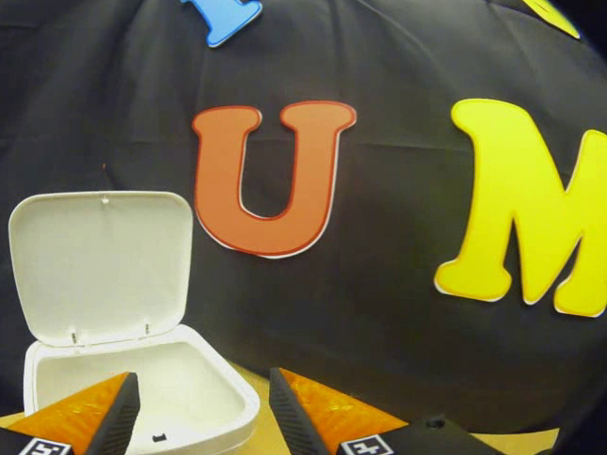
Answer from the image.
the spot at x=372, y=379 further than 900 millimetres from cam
no
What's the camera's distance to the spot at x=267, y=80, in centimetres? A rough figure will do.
~45 centimetres
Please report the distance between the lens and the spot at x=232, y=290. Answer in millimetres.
~518 millimetres
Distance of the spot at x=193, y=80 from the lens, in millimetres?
~521 millimetres
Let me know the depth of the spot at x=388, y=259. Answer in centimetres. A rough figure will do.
~41 centimetres
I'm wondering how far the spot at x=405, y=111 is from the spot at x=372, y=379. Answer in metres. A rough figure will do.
~0.46 metres
